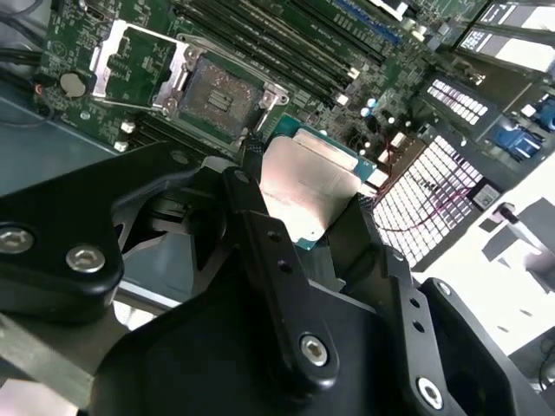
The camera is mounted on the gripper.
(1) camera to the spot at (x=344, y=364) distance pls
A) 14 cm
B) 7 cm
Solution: B
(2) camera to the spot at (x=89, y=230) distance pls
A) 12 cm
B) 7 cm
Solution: B
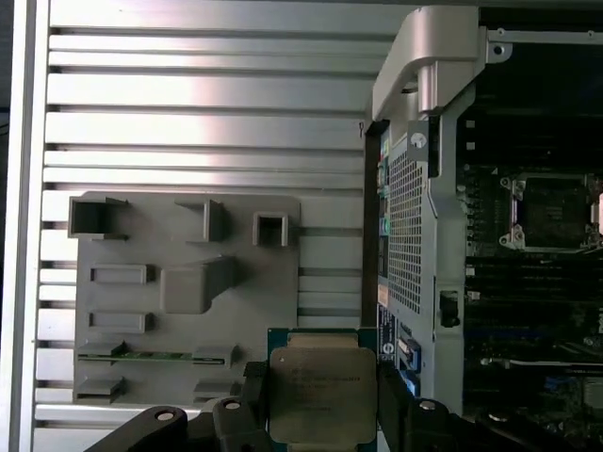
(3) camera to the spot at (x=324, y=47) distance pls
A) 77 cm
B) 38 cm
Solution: B
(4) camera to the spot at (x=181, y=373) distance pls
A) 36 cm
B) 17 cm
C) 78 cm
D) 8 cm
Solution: A
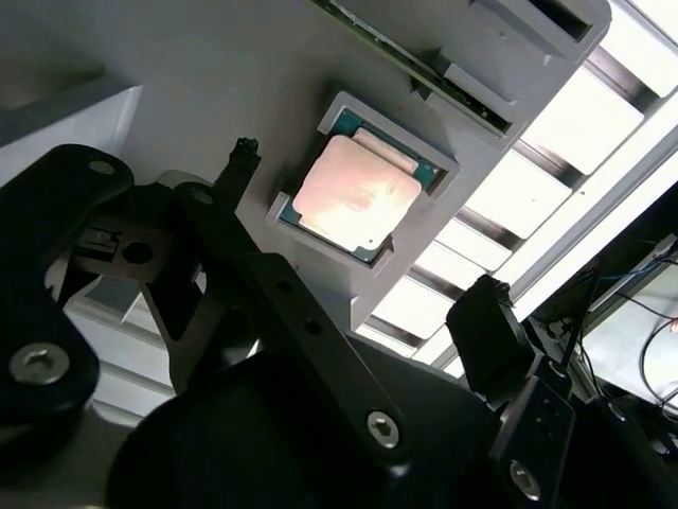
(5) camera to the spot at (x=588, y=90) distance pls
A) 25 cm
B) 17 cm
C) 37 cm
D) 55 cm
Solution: B
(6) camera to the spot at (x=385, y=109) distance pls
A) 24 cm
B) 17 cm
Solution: B
